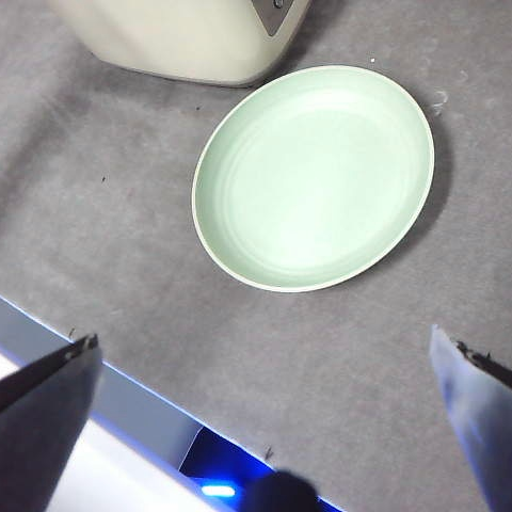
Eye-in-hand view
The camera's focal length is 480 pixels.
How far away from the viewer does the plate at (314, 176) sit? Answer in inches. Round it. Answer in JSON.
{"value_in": 16}
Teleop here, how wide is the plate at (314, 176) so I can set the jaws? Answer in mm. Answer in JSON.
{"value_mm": 197}
